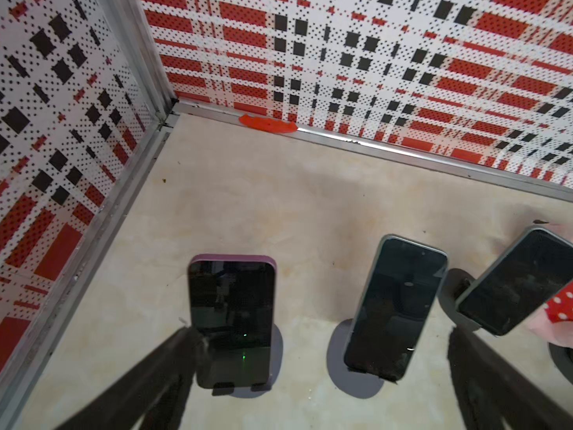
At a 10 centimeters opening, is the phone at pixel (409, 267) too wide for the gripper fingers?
Nope
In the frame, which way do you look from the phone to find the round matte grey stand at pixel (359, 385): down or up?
Down
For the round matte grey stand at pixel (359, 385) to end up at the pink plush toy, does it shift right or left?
Right
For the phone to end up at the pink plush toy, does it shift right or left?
Right
